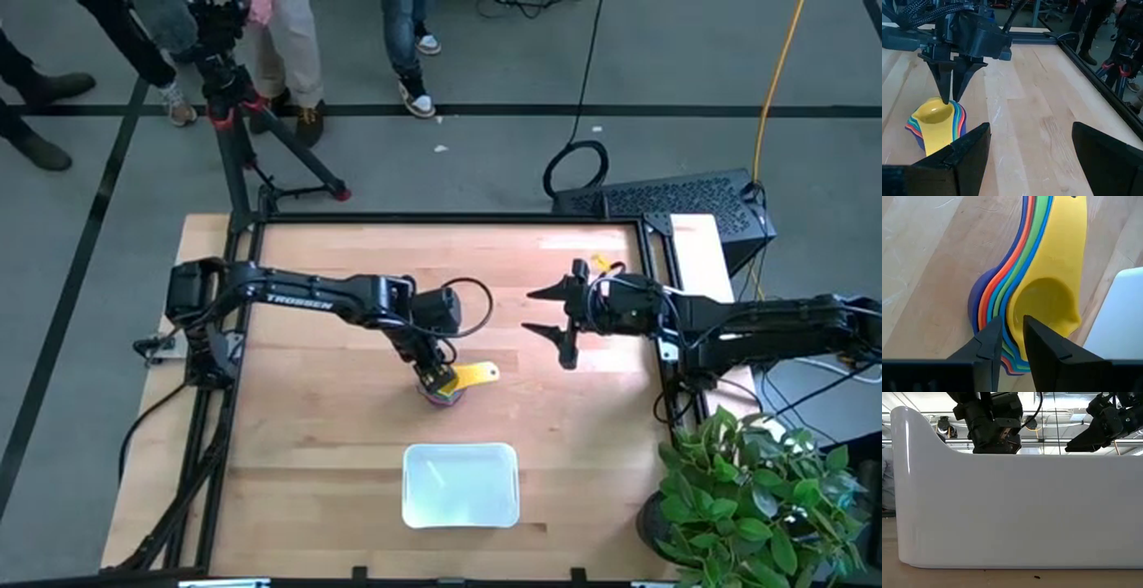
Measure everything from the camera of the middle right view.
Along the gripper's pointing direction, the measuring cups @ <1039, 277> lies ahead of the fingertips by 1.5 cm.
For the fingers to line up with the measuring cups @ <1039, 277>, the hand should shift 1.8 cm to the right.
